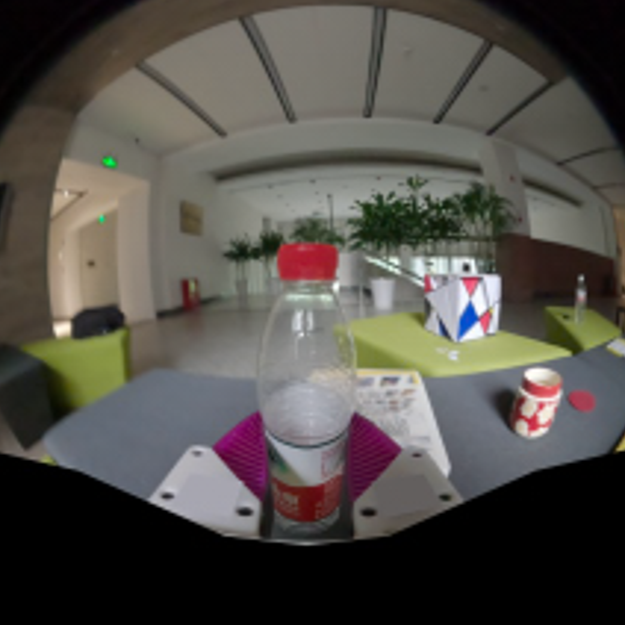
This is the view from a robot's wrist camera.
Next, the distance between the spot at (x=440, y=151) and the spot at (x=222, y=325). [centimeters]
526.8
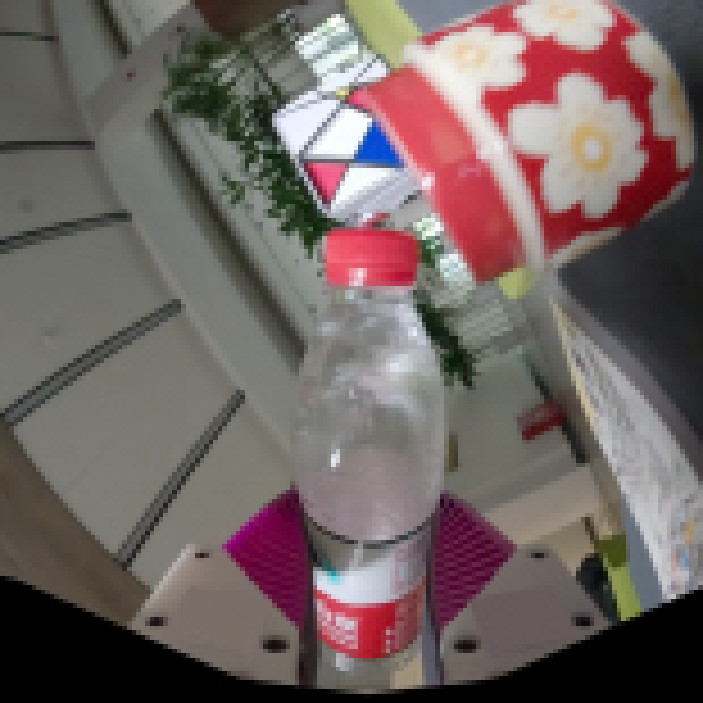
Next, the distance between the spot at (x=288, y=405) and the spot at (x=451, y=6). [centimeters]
501.3
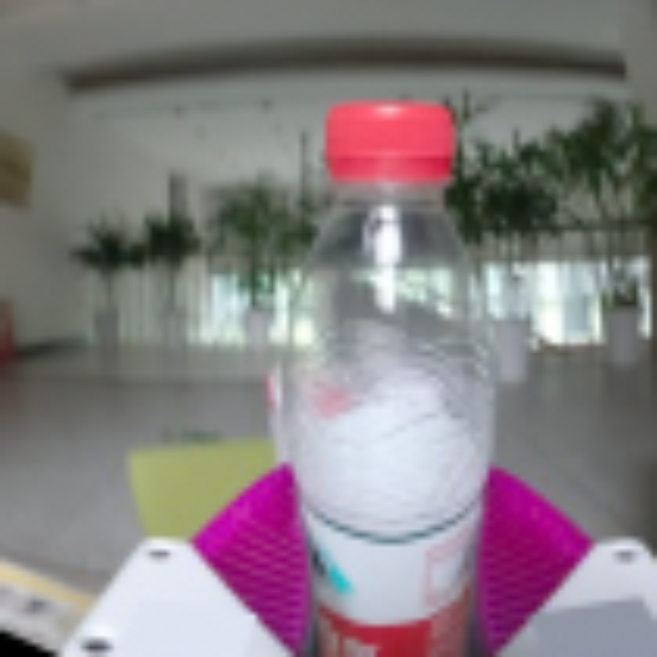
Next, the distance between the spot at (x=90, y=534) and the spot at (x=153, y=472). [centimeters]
75.5
